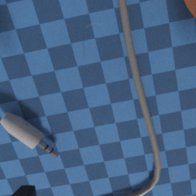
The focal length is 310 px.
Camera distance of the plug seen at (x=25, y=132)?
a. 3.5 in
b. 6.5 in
b. 6.5 in
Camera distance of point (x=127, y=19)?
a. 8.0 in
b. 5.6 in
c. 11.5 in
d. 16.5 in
b. 5.6 in
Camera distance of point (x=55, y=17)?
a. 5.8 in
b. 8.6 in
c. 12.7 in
a. 5.8 in
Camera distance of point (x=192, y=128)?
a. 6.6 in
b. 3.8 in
a. 6.6 in
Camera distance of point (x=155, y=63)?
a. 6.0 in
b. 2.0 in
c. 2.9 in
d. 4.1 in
a. 6.0 in
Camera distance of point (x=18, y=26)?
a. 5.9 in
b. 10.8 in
a. 5.9 in
